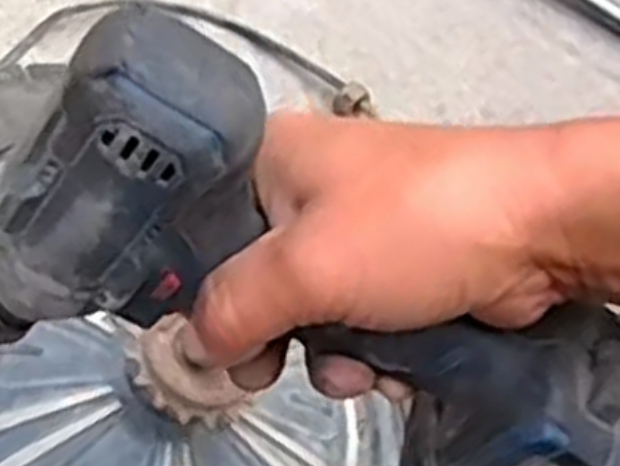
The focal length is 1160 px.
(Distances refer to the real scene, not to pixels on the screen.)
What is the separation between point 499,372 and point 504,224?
69mm

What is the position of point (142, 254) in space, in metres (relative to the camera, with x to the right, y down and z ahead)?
(-0.052, 0.007, 0.355)

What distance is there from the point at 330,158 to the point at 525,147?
0.180 ft

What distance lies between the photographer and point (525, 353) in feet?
1.232

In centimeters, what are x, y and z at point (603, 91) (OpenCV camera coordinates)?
(18.8, -9.2, 77.5)

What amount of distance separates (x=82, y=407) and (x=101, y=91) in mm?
216

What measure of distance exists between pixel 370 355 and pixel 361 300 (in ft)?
0.164

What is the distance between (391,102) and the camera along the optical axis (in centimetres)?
75.3

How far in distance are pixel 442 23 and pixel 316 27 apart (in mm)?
85

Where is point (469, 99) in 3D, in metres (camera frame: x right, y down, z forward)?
(0.102, -0.086, 0.768)

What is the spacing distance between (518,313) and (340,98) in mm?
395

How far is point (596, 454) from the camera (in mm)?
363

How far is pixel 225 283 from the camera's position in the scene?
0.348 m

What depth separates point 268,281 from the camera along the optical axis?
339mm

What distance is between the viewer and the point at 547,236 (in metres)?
0.331

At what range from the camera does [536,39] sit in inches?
30.85

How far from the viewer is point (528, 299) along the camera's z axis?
35.0 centimetres

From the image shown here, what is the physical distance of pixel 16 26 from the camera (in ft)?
2.448
